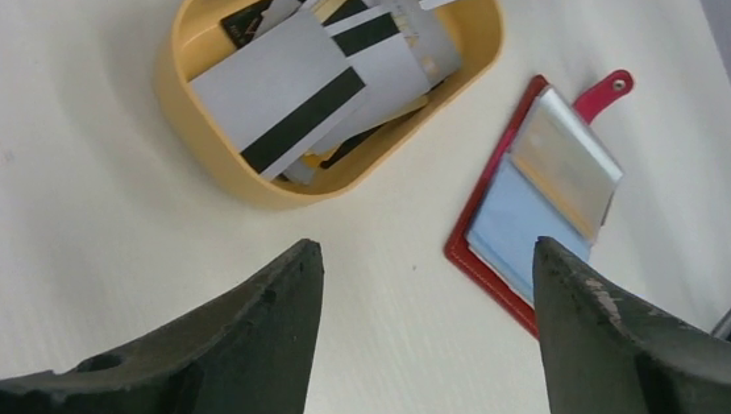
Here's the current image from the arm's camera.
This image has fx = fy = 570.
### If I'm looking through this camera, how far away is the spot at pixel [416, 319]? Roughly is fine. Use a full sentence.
As far as I can tell, the spot at pixel [416, 319] is 0.30 m from the camera.

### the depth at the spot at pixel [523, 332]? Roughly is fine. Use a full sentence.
The scene depth at the spot at pixel [523, 332] is 0.34 m.

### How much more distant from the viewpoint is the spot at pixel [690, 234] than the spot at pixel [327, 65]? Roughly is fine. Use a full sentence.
The range offset of the spot at pixel [690, 234] beyond the spot at pixel [327, 65] is 0.18 m.

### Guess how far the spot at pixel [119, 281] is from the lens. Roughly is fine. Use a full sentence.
The spot at pixel [119, 281] sits 0.24 m from the camera.

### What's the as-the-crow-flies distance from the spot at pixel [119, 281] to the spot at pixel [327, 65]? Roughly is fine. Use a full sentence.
The 3D distance between the spot at pixel [119, 281] and the spot at pixel [327, 65] comes to 0.13 m.

